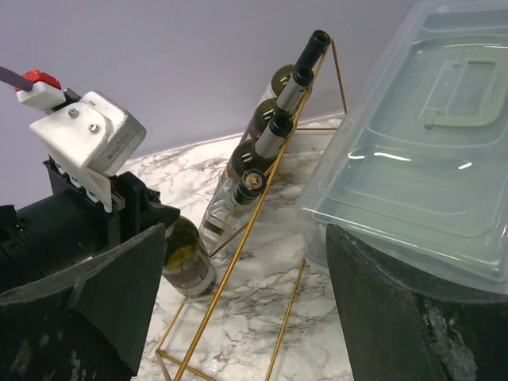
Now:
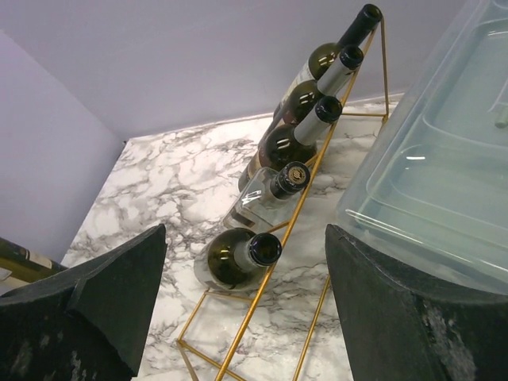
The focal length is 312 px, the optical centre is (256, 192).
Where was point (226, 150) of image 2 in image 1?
[202, 169]
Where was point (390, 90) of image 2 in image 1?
[348, 105]
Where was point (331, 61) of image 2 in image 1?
[289, 80]
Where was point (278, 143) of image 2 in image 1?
[243, 156]
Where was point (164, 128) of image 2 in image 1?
[144, 151]
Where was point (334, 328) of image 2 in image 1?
[308, 328]
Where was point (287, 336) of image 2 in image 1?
[265, 340]
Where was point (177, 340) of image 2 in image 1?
[156, 352]
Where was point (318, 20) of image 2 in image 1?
[279, 45]
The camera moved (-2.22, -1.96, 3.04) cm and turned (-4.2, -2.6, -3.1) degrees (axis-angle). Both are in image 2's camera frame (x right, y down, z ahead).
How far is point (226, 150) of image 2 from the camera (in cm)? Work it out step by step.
Match in image 1: (202, 169)
Lens distortion: small
Without the rotation = (202, 169) rotated by (4.2, 2.6, 3.1) degrees = (218, 144)
Shift in x = 218 − 226 = -8 px, too small to triangulate
Depth ≈ 72.9 cm
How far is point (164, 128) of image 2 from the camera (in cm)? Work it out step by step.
Match in image 1: (144, 151)
Lens distortion: small
Without the rotation = (144, 151) rotated by (4.2, 2.6, 3.1) degrees = (161, 123)
Shift in y = 123 − 128 = -5 px, too small to triangulate
Depth ≈ 88.2 cm
